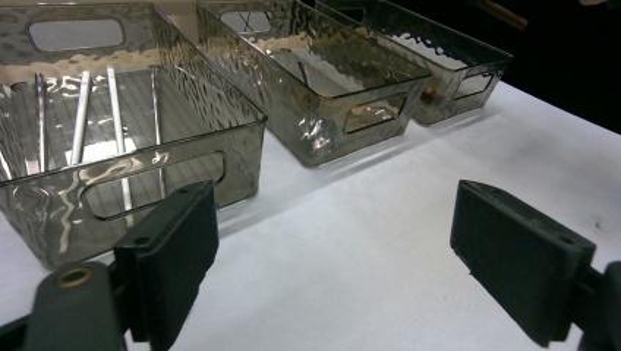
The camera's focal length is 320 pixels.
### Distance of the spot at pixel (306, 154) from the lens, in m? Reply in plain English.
Around 0.297 metres.

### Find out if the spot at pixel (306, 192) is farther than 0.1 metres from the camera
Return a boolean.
true

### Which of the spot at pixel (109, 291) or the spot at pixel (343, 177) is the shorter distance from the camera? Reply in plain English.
The spot at pixel (109, 291) is closest.

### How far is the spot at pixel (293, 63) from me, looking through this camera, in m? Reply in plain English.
Somewhere near 0.477 metres.

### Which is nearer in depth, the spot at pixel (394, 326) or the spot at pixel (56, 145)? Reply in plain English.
the spot at pixel (394, 326)

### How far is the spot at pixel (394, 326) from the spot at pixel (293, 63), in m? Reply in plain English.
That's roughly 0.390 metres.

